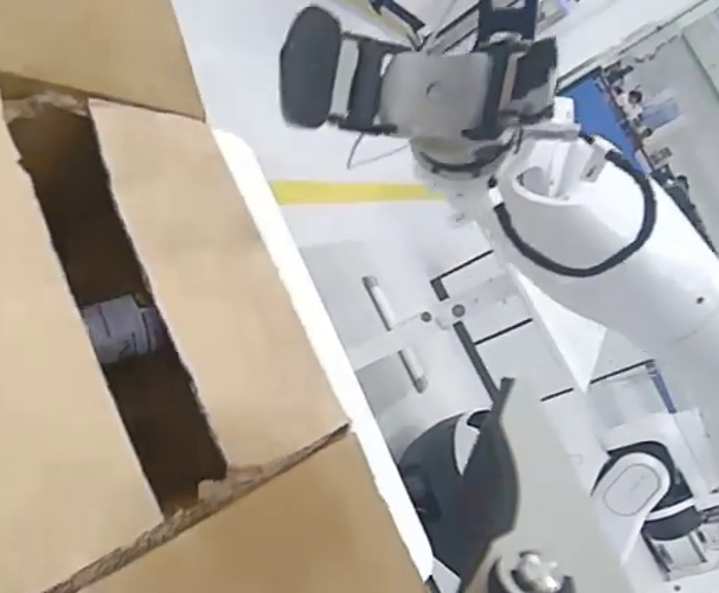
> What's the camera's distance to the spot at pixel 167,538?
About 262 millimeters from the camera.
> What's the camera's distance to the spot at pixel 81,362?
About 268 millimeters from the camera.
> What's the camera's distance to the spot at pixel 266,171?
About 2405 millimeters from the camera.
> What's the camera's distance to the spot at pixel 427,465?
About 1982 millimeters from the camera.
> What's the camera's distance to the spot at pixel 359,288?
About 2575 millimeters from the camera.
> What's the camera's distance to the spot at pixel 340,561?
About 366 millimeters from the camera.
